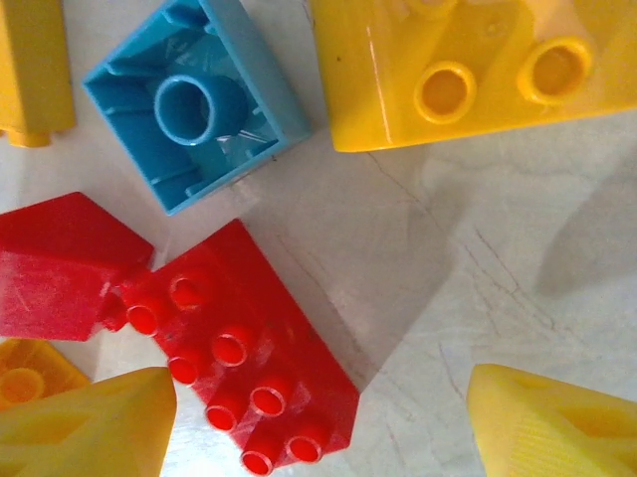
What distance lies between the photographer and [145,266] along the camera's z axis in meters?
0.112

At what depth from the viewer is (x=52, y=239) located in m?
0.097

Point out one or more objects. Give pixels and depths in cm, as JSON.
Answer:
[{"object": "upturned blue brick", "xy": [193, 99], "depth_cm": 8.2}, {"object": "large yellow brick", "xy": [469, 70], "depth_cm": 6.2}, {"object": "red brick", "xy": [248, 368], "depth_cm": 9.5}]

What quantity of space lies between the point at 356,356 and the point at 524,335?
4.3cm

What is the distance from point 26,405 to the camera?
2.79 inches

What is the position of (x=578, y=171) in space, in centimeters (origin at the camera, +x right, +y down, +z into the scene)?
(5.5, -1.4, 8.1)

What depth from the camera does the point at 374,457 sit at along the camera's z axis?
0.402ft

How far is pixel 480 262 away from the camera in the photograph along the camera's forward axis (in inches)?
3.64

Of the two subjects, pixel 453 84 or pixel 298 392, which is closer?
pixel 453 84

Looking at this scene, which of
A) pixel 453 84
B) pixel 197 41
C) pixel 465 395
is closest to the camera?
pixel 453 84

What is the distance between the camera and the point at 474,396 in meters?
0.091

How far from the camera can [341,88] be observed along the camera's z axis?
0.239ft

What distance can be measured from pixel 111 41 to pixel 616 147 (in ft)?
0.382

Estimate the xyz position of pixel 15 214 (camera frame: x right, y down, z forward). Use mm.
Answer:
(-74, -6, 97)

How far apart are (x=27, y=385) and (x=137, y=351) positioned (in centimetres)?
3.8

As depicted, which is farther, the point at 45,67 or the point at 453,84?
the point at 45,67

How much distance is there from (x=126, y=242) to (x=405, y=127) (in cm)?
8.3

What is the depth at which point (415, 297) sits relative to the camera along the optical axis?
3.93 inches
